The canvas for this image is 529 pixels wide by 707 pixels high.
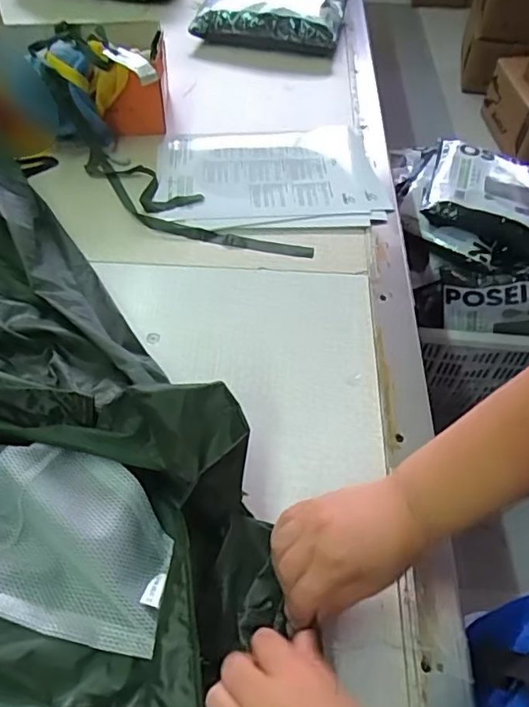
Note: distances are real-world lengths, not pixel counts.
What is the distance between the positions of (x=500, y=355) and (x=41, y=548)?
1151 millimetres

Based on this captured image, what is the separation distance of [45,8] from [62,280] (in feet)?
2.88

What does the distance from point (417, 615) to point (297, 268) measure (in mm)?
396

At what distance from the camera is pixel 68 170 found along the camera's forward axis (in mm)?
784

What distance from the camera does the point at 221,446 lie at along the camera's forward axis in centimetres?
46.7

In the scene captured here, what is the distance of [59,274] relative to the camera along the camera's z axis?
670mm

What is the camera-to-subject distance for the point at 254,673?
0.37 metres

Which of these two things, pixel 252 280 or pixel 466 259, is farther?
pixel 466 259

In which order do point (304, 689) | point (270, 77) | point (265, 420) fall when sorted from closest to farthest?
point (304, 689) → point (265, 420) → point (270, 77)

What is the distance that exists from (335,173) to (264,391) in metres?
0.38

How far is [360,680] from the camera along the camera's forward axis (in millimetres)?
433

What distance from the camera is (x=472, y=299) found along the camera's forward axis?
3.875ft

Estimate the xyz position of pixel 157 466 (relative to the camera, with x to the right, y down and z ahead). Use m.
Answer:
(-0.091, 0.095, 0.473)

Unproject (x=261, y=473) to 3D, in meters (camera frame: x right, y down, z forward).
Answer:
(-0.003, 0.111, 0.524)

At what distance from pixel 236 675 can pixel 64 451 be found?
0.22 m

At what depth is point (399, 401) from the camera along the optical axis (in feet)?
1.90

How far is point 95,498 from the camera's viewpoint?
1.513 ft

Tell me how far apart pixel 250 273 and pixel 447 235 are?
663 millimetres

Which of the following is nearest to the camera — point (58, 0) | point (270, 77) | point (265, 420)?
point (265, 420)

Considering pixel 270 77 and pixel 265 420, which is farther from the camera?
pixel 270 77

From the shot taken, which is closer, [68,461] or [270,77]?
[68,461]

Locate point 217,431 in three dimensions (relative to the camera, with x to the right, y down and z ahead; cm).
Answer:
(-4.0, 6.5, 47.0)

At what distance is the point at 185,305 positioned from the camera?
64.4 cm
